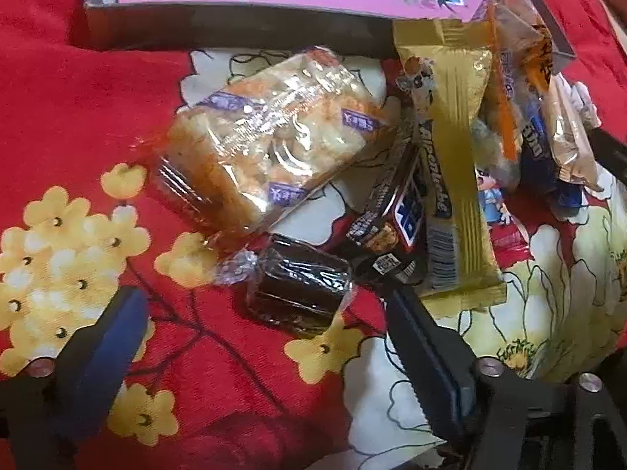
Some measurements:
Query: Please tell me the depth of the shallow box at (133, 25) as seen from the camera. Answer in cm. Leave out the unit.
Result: 13.5
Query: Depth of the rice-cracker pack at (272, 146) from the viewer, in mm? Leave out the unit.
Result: 125
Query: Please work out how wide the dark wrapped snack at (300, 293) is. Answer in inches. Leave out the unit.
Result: 1.3
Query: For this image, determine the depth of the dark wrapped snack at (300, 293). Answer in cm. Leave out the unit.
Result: 11.5
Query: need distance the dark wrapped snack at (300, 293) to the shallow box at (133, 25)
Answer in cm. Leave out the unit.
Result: 12.1
